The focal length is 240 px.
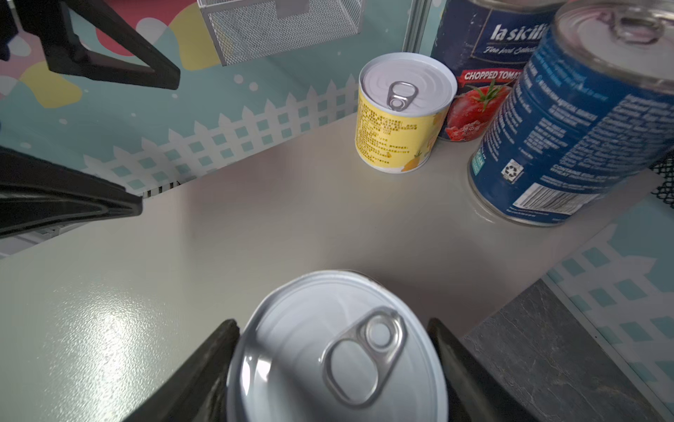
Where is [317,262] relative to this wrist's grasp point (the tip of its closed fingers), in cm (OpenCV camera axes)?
(-0.9, -0.8, 8.2)

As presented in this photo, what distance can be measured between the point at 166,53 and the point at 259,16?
24.5cm

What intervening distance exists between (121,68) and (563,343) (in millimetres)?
727

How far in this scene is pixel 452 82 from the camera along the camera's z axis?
18.4 centimetres

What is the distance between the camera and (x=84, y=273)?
177 mm

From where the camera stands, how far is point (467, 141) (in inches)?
9.23

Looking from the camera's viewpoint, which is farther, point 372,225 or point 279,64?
point 279,64

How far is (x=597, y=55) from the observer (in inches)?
4.22

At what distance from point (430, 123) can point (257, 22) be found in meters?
0.314

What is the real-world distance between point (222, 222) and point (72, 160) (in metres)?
0.593

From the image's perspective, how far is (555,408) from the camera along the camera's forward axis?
0.396 meters

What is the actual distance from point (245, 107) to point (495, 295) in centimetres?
62.0

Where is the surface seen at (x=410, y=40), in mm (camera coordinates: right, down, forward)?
(215, -408, 640)

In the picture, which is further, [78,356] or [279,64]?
[279,64]

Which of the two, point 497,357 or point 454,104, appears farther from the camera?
point 497,357

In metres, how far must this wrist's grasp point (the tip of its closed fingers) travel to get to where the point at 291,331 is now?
0.017

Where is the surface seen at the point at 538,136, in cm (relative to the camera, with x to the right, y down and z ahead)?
(12.2, -3.6, 13.9)

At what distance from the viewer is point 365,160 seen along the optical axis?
22.2 cm

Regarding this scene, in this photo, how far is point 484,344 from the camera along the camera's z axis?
1.467ft

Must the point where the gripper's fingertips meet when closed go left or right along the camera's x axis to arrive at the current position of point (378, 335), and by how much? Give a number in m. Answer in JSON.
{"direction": "right", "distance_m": 0.017}

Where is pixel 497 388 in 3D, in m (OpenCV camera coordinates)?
(0.046, 0.048, 0.065)

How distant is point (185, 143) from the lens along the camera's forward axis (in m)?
0.605

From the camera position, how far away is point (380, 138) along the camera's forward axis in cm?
19.2

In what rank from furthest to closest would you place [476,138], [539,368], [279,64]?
[279,64] → [539,368] → [476,138]

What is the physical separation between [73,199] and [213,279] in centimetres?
9.1

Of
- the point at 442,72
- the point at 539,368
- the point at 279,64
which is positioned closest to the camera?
the point at 442,72

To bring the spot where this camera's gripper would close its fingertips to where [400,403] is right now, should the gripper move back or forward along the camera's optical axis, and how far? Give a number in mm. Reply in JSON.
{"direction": "back", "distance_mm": 18}
